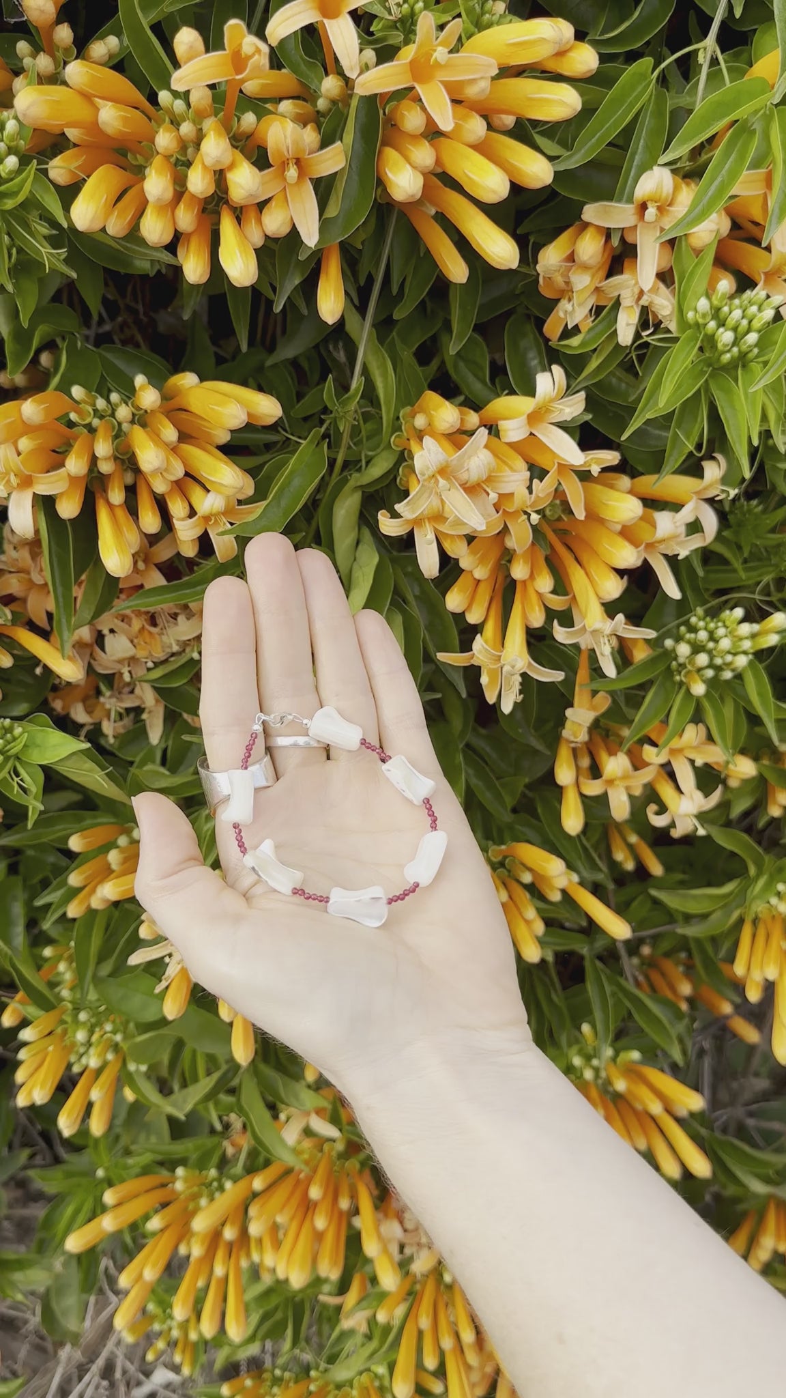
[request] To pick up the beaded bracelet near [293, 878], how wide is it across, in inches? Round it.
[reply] 3
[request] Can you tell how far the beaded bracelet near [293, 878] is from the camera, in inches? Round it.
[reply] 12
